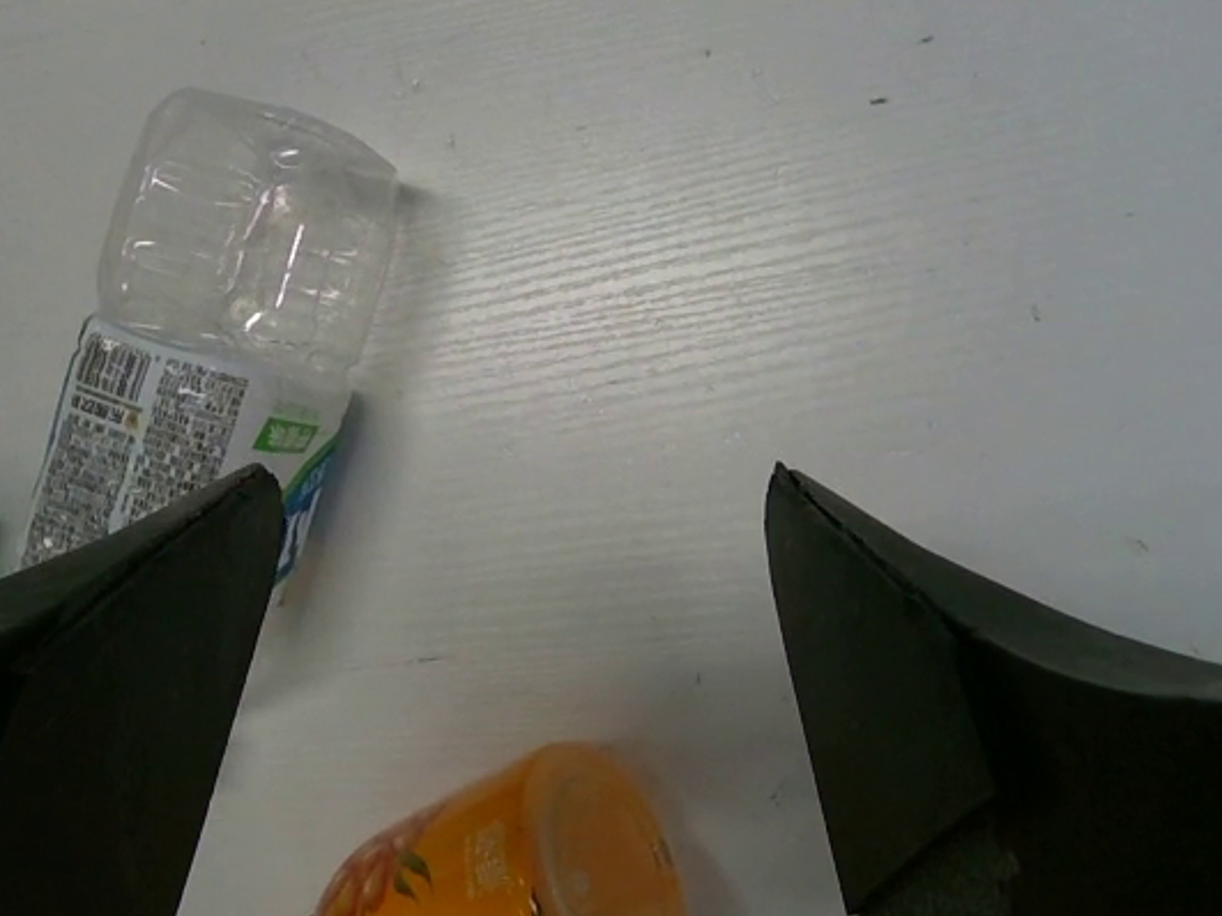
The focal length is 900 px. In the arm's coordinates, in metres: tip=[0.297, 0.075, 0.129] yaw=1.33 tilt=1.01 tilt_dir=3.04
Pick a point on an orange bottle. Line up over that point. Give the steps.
Orange bottle: at (551, 843)
Spot straight below the gripper: (625, 490)
Gap right in the picture ~ -0.007 m
Gap up in the picture ~ -0.079 m
Picture right, in the arm's axes = (cos(yaw), sin(yaw)) = (cos(1.33), sin(1.33)) = (0.238, 0.971)
Picture up, in the arm's axes = (-sin(yaw), cos(yaw)) = (-0.971, 0.238)
Move = gap right * picture right + gap up * picture up = -0.007 * (0.238, 0.971) + (-0.079) * (-0.971, 0.238) = (0.075, -0.026) m
Goal = tip + move = (0.297, 0.075) + (0.075, -0.026) = (0.372, 0.049) m
Length of the move = sqrt(0.075**2 + (-0.026)**2) = 0.079 m
Lined up already (within 0.02 m)? 0.079 >= 0.02, so no
